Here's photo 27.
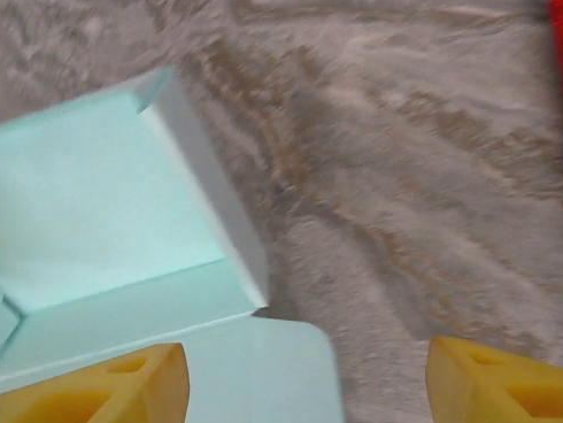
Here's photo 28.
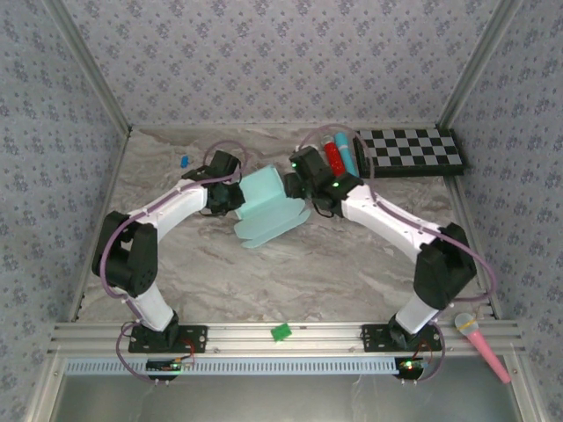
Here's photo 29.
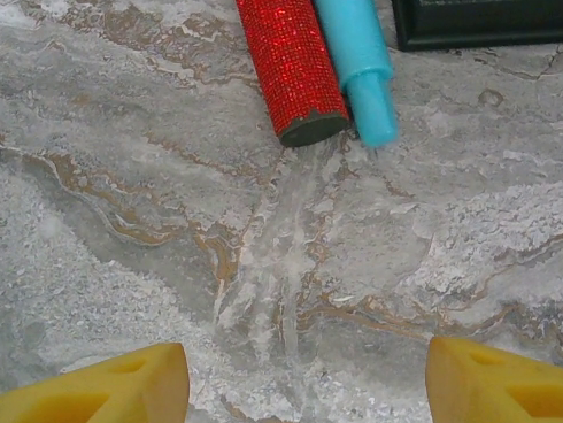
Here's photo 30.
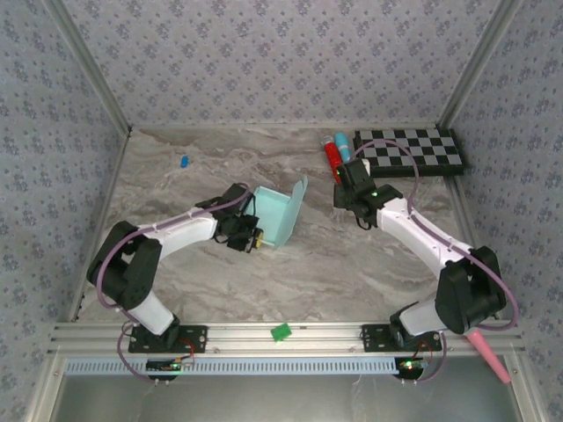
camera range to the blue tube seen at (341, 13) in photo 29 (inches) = 9.1
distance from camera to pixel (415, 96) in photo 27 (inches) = 12.0
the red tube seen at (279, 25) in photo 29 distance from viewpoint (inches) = 9.0
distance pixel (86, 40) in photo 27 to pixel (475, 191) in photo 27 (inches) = 12.5
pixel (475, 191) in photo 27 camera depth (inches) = 11.0
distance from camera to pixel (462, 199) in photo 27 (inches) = 11.0
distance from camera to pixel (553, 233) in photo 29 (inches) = 9.3
